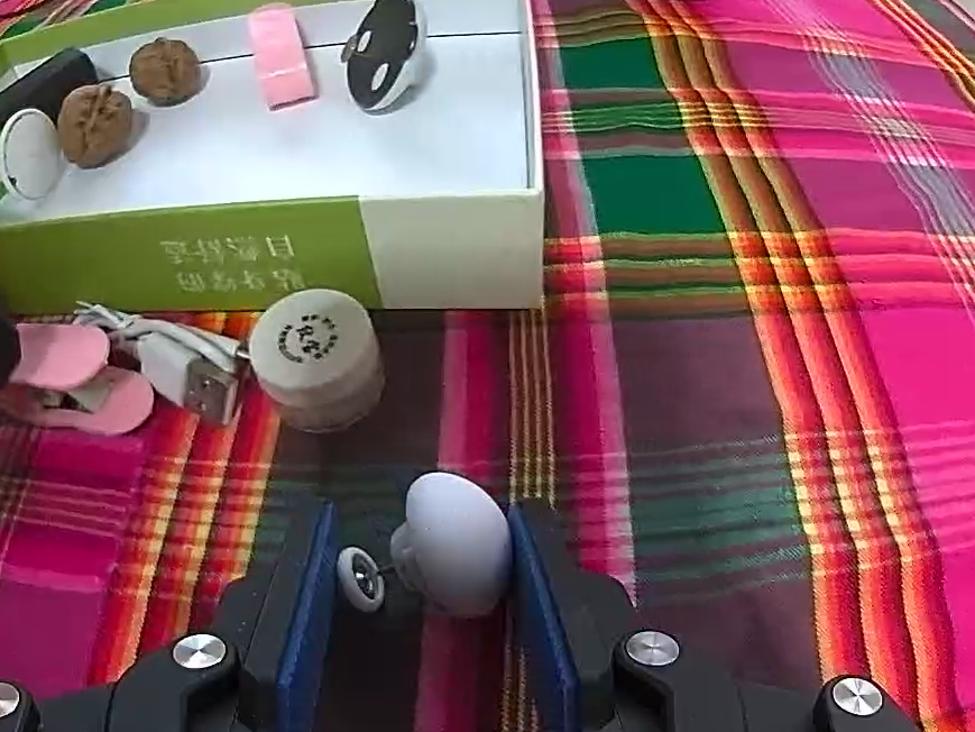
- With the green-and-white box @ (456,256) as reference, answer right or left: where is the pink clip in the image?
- left
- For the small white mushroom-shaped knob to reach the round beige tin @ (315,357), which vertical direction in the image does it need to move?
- up
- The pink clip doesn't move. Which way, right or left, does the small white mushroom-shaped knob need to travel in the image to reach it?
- left
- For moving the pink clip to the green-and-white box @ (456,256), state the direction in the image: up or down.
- up
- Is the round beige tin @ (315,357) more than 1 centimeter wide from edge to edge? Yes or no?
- yes
